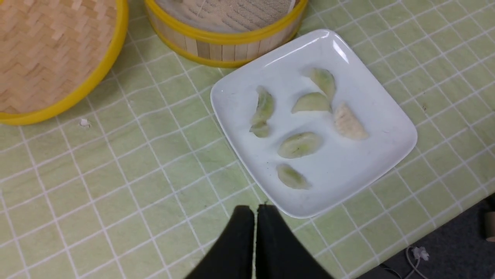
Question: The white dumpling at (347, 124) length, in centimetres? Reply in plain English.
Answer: 5.3 centimeters.

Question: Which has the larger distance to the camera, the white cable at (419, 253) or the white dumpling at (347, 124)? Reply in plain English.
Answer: The white cable is the farther one.

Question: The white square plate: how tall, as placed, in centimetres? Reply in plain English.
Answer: It's 2.1 centimeters tall.

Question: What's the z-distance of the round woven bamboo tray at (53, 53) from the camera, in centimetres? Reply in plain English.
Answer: Close to 49.8 centimeters.

